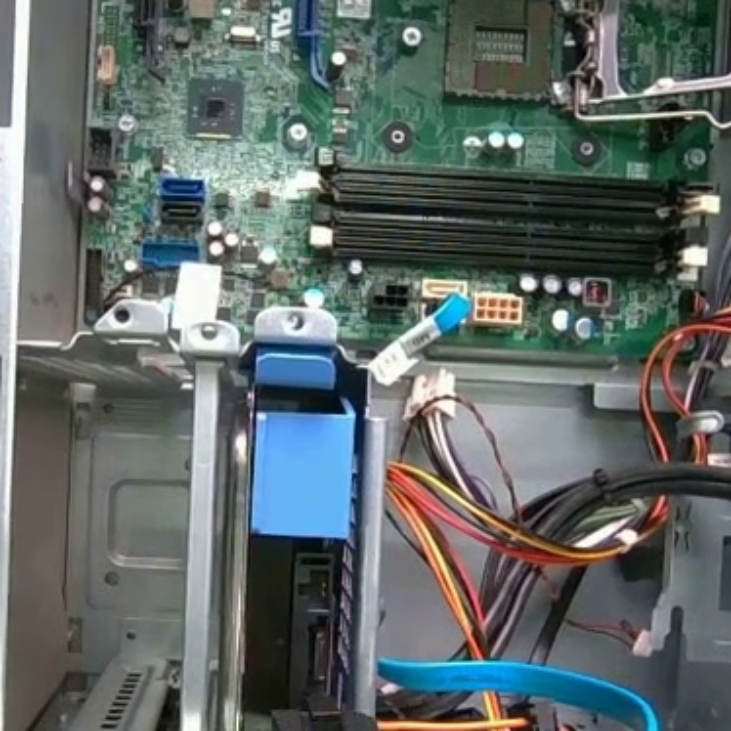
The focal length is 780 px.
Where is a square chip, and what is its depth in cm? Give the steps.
Location: (497, 32)
Opposite edges: (448, 42), (551, 48)
Apparent size = sqrt((551 - 448)^2 + (48 - 42)^2) = 103 px
Real size: about 4.1 cm
Distance = focal length * real size / apparent size = 780 * 4.1 / 103 = 31.0 cm
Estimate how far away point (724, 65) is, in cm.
29.2
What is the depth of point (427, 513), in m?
0.266
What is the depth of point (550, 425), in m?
0.320
